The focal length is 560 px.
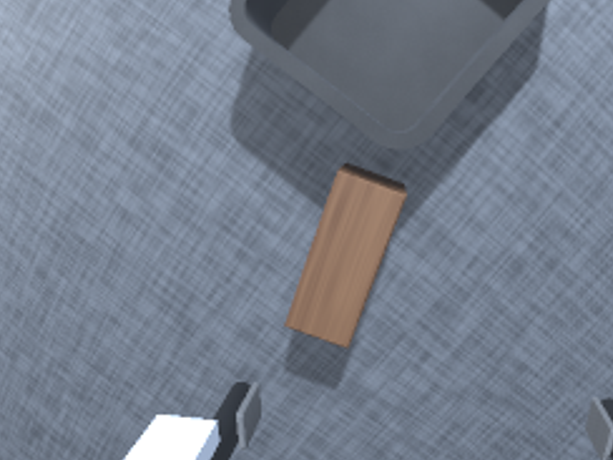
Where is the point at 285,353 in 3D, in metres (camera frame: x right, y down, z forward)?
(-0.013, 0.069, 0.310)

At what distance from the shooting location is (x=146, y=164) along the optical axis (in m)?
0.301

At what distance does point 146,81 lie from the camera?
11.50 inches

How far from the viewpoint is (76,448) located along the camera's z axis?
0.349m

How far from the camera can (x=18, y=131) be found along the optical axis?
30.9 centimetres

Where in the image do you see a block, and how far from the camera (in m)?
[345,255], 0.245 m

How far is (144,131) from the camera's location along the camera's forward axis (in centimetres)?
29.8

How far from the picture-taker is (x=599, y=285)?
276 mm

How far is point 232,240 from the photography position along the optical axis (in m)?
0.302

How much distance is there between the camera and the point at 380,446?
0.314 m
